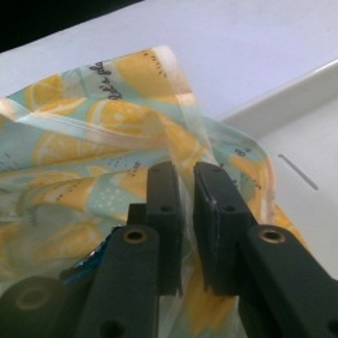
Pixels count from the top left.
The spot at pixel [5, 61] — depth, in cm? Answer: 34.8
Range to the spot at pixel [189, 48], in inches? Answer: 12.4
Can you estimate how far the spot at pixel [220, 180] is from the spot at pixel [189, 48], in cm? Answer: 25.5
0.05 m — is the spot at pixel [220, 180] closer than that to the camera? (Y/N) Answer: N
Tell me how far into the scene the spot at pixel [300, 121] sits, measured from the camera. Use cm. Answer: 23.0
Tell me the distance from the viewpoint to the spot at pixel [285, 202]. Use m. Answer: 0.192
